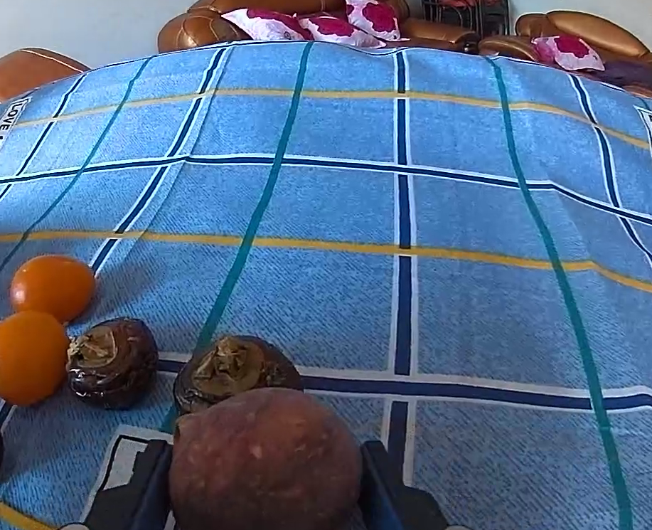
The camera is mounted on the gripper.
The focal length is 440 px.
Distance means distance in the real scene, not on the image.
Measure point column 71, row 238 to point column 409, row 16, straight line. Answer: approx 366.2 cm
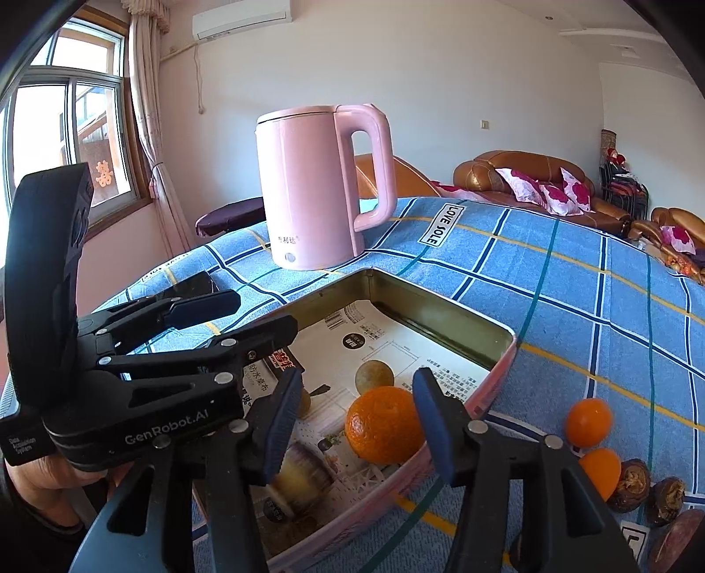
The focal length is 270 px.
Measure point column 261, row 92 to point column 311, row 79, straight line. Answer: approx 40.9 cm
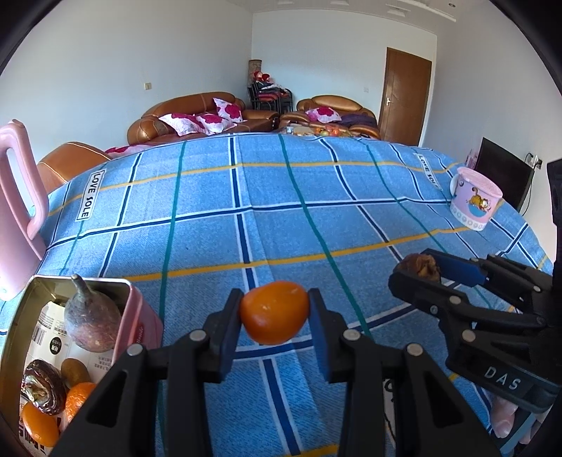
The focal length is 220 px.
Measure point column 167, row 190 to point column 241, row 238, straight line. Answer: approx 12.7 cm
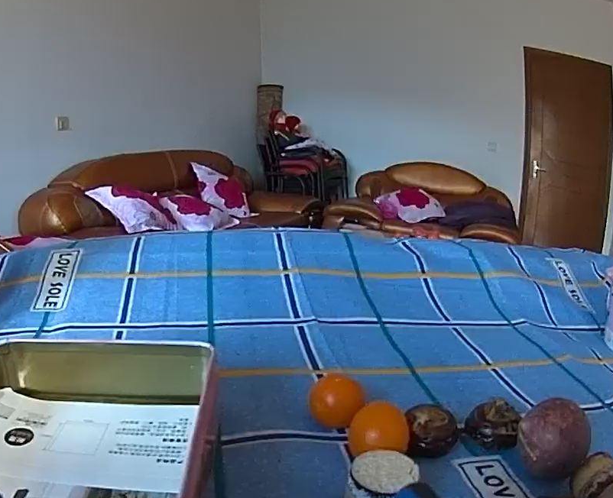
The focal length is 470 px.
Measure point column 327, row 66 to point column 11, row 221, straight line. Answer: approx 330.7 cm
